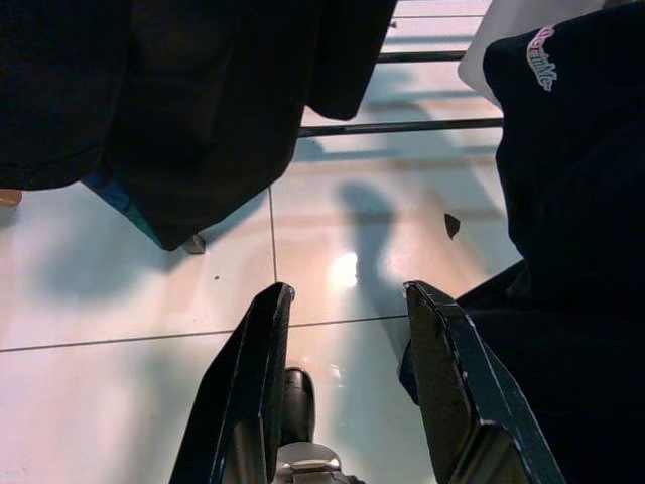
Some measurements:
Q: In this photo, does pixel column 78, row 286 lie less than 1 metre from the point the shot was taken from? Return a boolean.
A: True
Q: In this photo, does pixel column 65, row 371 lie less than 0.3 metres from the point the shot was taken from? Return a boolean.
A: False
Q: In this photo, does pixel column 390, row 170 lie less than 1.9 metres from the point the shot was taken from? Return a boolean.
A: True
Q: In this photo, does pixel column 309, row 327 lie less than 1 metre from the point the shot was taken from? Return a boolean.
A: True
